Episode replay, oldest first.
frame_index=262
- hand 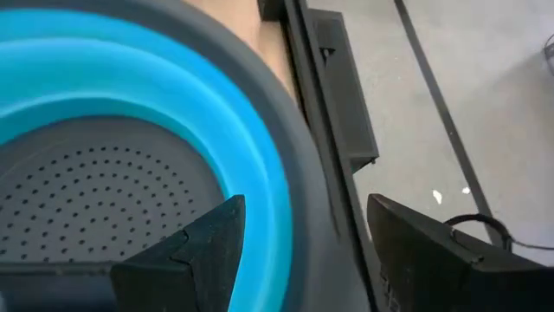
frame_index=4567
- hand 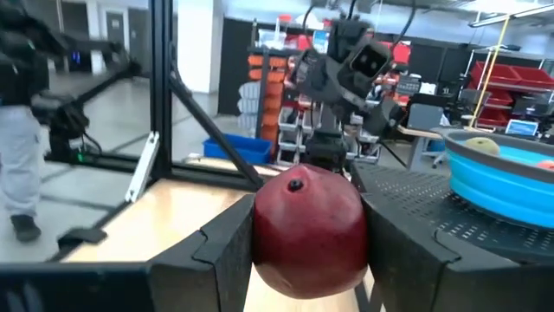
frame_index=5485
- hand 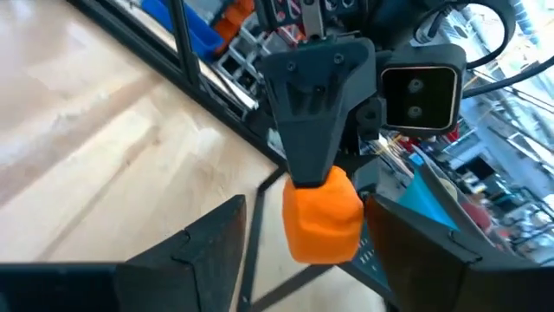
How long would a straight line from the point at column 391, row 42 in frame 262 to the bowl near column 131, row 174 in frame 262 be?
Around 1.60 metres.
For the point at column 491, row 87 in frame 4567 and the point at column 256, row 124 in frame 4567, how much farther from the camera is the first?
The point at column 491, row 87 in frame 4567 is farther by 1.38 metres.
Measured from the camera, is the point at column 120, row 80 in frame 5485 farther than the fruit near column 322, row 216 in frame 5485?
Yes
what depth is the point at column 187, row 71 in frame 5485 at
That's 0.47 metres.
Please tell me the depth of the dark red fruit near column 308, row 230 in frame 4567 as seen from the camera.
It's about 0.09 metres away.
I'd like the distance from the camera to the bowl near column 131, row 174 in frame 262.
About 0.18 metres from the camera.
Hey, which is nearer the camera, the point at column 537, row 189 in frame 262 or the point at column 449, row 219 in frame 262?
That's the point at column 449, row 219 in frame 262.
